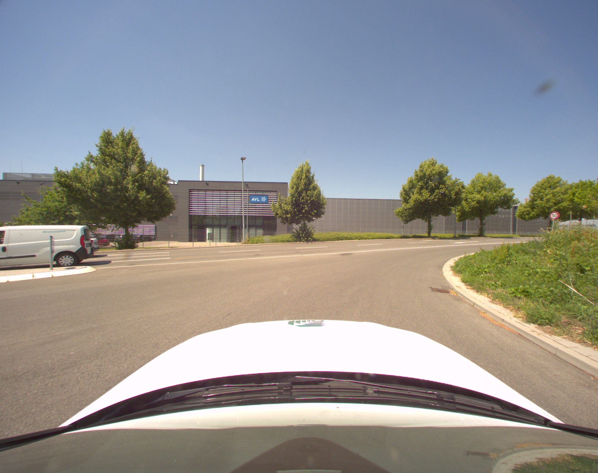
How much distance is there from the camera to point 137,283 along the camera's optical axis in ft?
22.3

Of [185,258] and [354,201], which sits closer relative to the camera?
[185,258]

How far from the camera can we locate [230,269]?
9294mm

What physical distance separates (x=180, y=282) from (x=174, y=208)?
54.9 feet

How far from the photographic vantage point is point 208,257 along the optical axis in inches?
523

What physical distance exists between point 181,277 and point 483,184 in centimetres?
3844

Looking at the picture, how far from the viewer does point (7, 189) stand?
44242 millimetres

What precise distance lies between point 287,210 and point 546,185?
4530cm

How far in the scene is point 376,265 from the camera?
34.1ft

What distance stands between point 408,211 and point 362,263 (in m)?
21.8

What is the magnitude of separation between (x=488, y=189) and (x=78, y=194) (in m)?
46.1

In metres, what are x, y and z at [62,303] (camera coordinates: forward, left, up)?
(4.89, 5.26, -1.48)

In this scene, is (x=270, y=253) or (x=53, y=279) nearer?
(x=53, y=279)

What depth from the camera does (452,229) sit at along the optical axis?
4651cm

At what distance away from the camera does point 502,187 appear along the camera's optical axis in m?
32.6

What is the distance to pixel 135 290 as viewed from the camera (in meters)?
6.06

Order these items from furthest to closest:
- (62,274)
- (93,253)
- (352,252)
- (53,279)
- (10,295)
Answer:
1. (352,252)
2. (93,253)
3. (62,274)
4. (53,279)
5. (10,295)

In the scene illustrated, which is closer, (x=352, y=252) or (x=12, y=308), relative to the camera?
(x=12, y=308)

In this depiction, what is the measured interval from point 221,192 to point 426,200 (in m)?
36.0

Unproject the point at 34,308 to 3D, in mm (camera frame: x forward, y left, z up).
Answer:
(4564, 5487, -1479)

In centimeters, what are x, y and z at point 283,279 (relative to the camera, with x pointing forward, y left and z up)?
(738, 64, -144)

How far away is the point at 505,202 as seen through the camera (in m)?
31.0

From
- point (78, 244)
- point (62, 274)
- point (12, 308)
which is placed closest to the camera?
point (12, 308)
